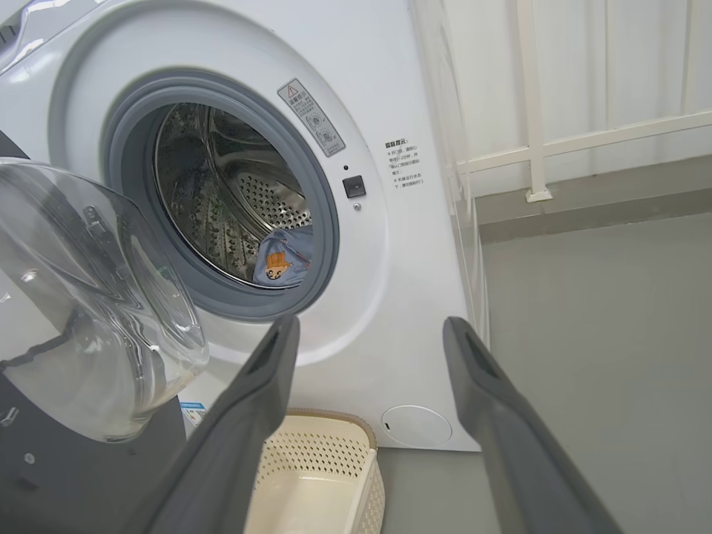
Could you estimate how far the point at (480,81) is from the camera, in cm? A rough figure will do.
=> 97
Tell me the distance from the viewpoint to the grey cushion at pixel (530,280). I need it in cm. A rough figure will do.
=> not in frame
Locate a white rail and estimate the distance from the camera (cm).
=> (532,111), 94 centimetres
How far would I have to move to get from the point at (142,307) to the point at (469,462) in a straight line, in cm? A rough figure will do.
=> 48
